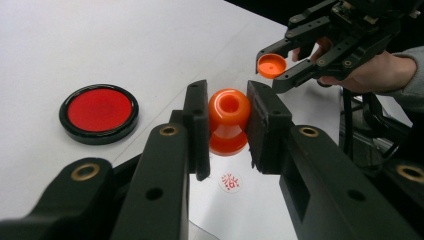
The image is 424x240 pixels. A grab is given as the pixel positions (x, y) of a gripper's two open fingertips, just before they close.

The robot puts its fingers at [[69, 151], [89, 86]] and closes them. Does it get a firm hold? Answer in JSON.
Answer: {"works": true}

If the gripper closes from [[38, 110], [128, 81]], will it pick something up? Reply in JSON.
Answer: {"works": false, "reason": "slips"}

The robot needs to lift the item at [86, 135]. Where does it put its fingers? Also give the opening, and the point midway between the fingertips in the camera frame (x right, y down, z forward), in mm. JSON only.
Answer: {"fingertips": [[47, 124], [148, 107]], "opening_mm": 90, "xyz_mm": [-107, -5, 212]}

